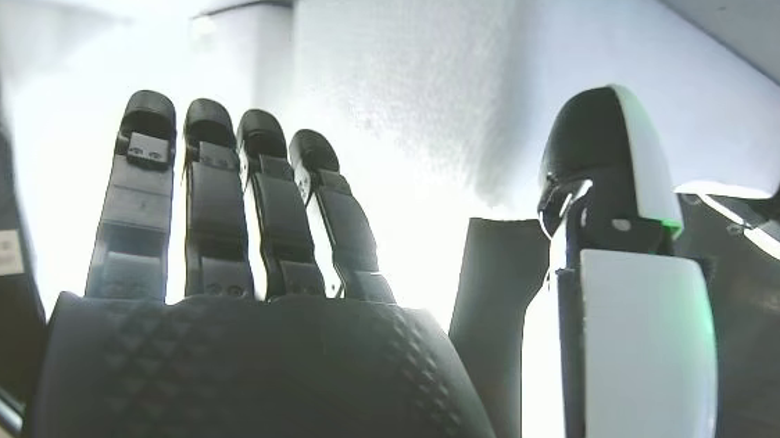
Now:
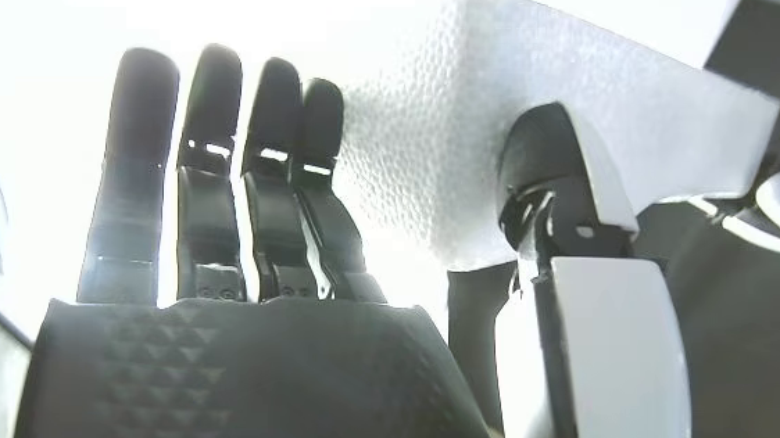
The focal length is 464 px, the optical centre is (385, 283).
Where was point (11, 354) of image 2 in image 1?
out of view
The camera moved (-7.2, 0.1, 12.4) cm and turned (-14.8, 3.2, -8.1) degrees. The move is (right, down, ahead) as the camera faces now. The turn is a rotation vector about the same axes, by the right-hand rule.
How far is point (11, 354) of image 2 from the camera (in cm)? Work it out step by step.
In image 1: out of view, so can't triangulate
Estimated depth ≈ 50.3 cm
